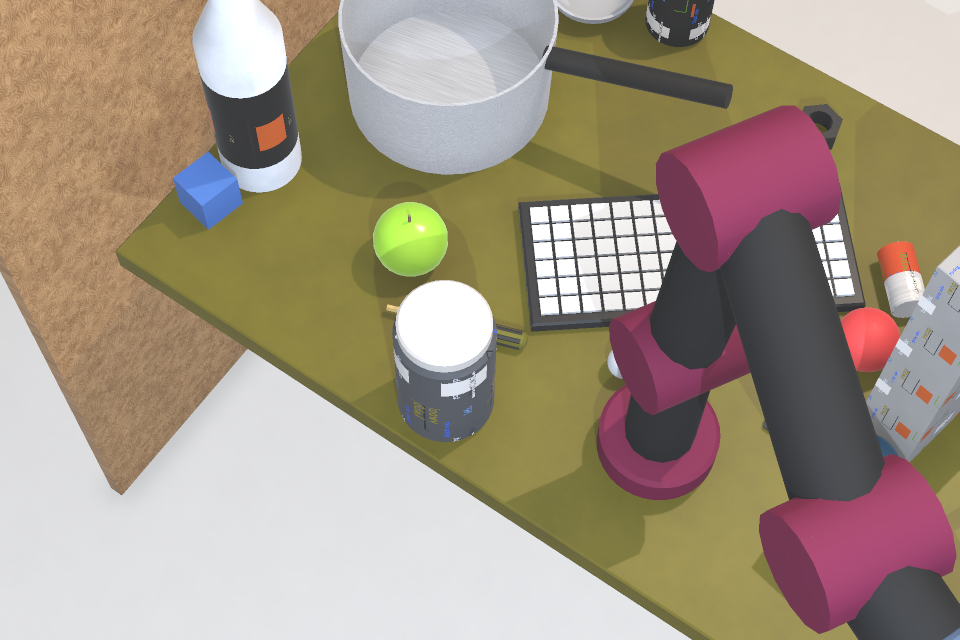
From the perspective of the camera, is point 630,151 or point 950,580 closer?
point 950,580

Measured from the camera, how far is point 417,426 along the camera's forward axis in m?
1.38

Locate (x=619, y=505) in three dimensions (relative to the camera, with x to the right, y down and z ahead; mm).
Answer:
(118, 157, 1373)

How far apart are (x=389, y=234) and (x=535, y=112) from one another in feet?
0.64

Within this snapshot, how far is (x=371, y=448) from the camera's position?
233.9 centimetres

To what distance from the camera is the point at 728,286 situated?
98.3 cm

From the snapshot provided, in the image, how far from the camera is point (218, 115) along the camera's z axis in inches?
55.85

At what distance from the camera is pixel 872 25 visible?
270.3 centimetres

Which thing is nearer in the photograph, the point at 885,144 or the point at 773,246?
the point at 773,246

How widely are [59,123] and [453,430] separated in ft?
1.90

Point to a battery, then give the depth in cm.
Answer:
(901, 277), 144.3 cm

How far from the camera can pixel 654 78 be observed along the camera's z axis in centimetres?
141.8

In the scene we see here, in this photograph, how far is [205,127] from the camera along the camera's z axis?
1933 millimetres

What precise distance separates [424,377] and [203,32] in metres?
0.34

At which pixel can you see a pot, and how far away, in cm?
[471, 69], 157.8 cm

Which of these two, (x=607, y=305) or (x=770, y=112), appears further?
(x=607, y=305)

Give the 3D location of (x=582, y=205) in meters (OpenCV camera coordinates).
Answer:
(0.094, -0.105, 1.492)

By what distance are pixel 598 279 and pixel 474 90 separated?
24.2 centimetres

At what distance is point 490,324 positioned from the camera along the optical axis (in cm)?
128.5
